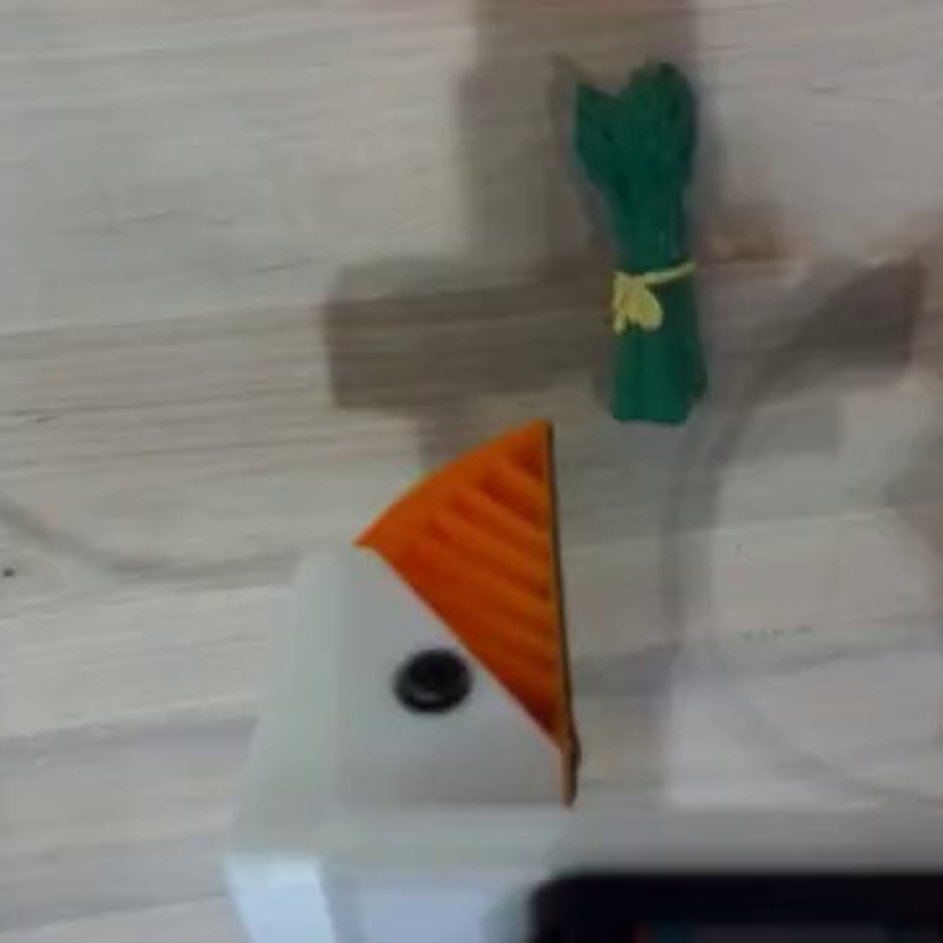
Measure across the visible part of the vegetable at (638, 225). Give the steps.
True size ≈ 9.8 cm
Endpoints: (634, 72), (645, 420)
Size in the image = √((645 - 634)² + (420 - 72)²) = 348 px
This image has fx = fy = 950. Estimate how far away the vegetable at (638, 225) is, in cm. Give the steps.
Depth = focal length × true size / size in the image = 950 × 9.8 / 348 = 26.8 cm
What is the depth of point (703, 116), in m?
0.279
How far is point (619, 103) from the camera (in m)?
0.269
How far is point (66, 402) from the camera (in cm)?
28.2
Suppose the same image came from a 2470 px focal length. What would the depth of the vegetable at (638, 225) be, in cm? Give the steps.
Depth = focal length × true size / size in the image = 2470 × 9.8 / 348 = 69.6 cm
